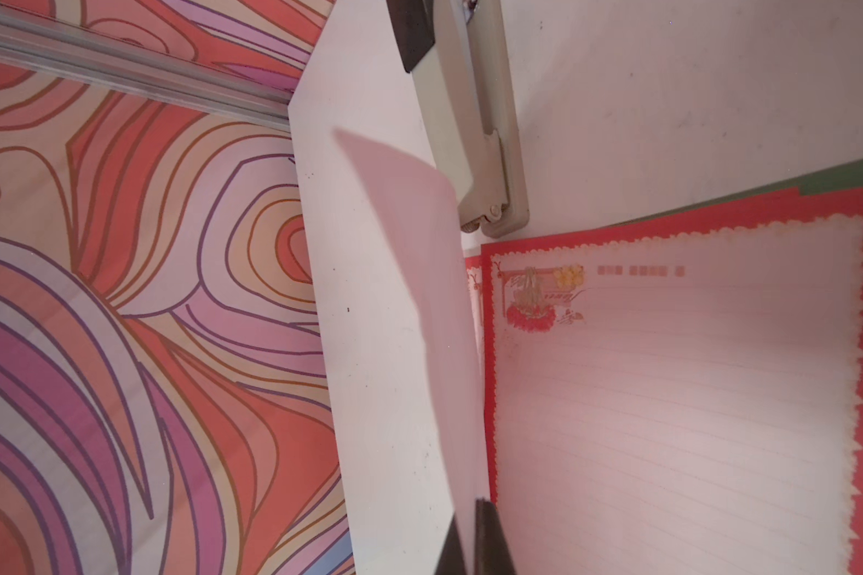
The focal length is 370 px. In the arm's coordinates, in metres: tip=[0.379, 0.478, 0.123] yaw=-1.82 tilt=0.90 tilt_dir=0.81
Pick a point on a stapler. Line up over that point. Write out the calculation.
Stapler: at (447, 20)
Spot straight below the gripper: (659, 422)
Error right in the picture ≈ -0.100 m
Error up in the picture ≈ 0.190 m
Picture right, in the arm's axes = (cos(yaw), sin(yaw)) = (cos(-1.82), sin(-1.82)) = (-0.247, -0.969)
Picture up, in the arm's axes = (-sin(yaw), cos(yaw)) = (0.969, -0.247)
Move = error right × picture right + error up × picture up = -0.100 × (-0.247, -0.969) + 0.190 × (0.969, -0.247) = (0.209, 0.050) m
New position = tip + move = (0.379, 0.478) + (0.209, 0.050) = (0.588, 0.528) m
Distance to move = √(0.209² + 0.050²) = 0.215 m
Lined up before moving (within 0.02 m)? 0.215 ≥ 0.02, so no
